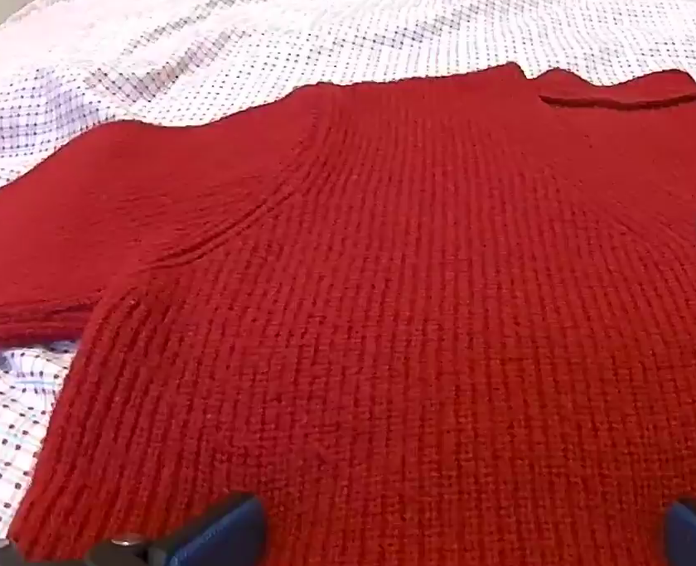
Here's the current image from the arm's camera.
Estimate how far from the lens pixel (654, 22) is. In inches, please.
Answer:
The depth is 17.2 inches.
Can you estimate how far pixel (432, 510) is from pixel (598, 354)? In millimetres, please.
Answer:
74 millimetres or so.
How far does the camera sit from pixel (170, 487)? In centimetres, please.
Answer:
Its depth is about 15.9 centimetres.
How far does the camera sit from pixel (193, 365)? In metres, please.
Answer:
It's roughly 0.191 metres from the lens.
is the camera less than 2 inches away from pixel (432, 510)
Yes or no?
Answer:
No.
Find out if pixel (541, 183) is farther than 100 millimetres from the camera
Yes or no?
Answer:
Yes.
